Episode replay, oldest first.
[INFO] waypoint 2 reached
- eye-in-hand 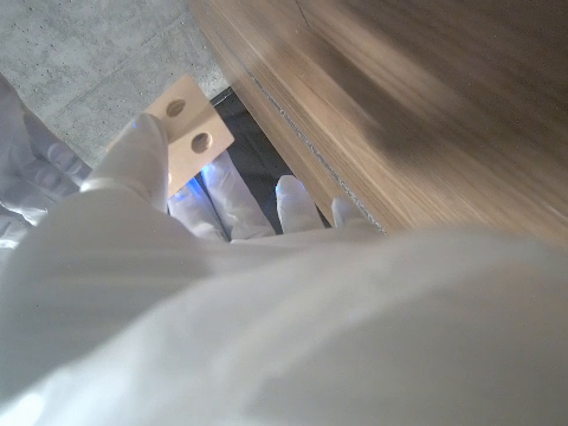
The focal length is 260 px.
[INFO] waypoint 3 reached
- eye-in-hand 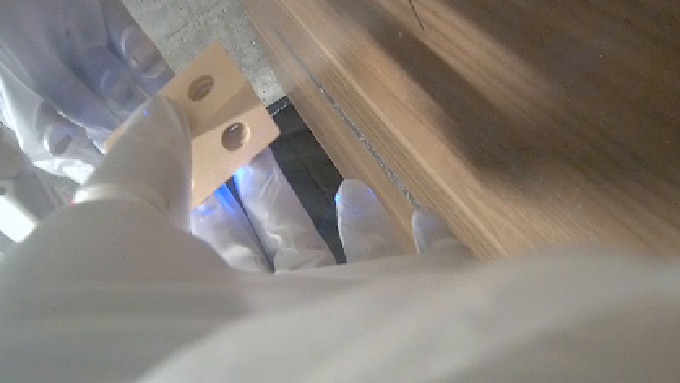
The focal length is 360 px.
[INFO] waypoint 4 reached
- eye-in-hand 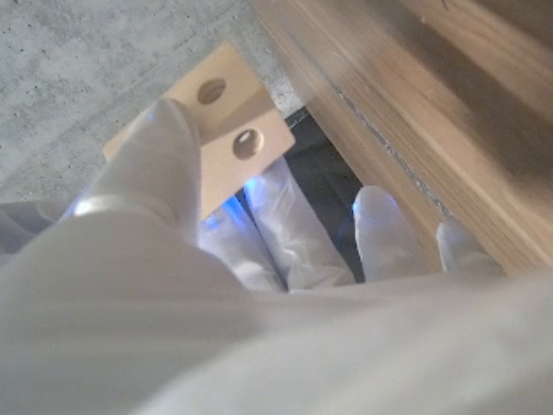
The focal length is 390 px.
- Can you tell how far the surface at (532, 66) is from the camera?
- 14.2 centimeters
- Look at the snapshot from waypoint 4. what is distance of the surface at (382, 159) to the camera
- 45.0 centimeters
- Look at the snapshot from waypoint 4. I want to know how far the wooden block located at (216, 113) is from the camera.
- 16.4 centimeters
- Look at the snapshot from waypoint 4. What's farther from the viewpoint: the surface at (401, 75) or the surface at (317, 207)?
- the surface at (317, 207)
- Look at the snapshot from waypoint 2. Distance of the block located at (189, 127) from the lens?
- 13.2 centimeters
